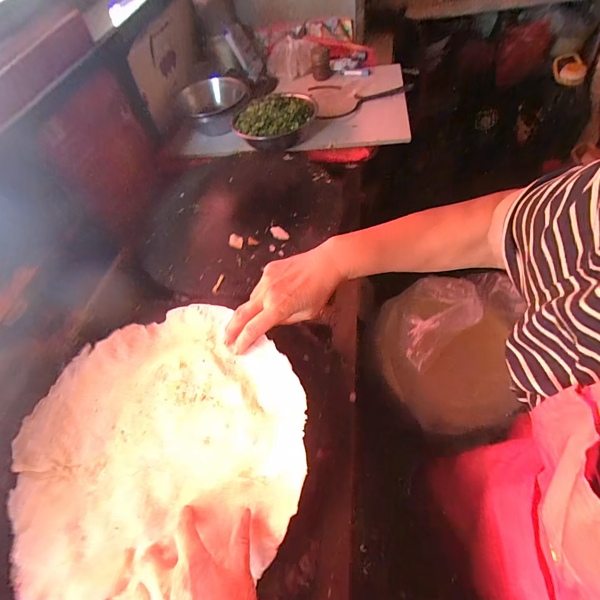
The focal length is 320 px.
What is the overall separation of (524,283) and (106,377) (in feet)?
1.69

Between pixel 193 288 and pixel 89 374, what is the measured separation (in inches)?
8.28

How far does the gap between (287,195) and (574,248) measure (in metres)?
0.52

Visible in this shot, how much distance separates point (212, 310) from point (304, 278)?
147 millimetres

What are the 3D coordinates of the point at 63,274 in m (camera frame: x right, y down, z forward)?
(-0.442, -0.048, 0.608)

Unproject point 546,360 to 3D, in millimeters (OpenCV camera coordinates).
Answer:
(223, 55, 294)

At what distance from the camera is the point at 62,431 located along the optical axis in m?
0.41

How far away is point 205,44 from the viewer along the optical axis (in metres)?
0.90

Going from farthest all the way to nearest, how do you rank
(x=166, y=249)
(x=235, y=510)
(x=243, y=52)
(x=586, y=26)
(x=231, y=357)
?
1. (x=586, y=26)
2. (x=243, y=52)
3. (x=166, y=249)
4. (x=231, y=357)
5. (x=235, y=510)

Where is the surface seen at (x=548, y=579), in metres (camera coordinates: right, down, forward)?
(0.226, 0.254, 0.295)

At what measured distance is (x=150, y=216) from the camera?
65.8 cm

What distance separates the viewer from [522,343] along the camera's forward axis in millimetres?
316

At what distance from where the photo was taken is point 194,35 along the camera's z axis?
87.7 centimetres

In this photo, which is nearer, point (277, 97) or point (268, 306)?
point (268, 306)

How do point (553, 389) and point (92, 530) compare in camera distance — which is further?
point (92, 530)

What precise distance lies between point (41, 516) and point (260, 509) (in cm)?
25.2

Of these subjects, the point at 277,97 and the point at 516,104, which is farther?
the point at 516,104

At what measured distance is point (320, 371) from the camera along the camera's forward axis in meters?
0.51

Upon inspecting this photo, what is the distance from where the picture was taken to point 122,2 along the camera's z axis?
3.397ft

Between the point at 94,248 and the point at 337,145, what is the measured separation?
559 mm

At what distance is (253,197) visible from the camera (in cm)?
68.3

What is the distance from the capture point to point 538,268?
0.987 feet

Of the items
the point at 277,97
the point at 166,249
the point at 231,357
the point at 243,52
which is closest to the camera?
the point at 231,357
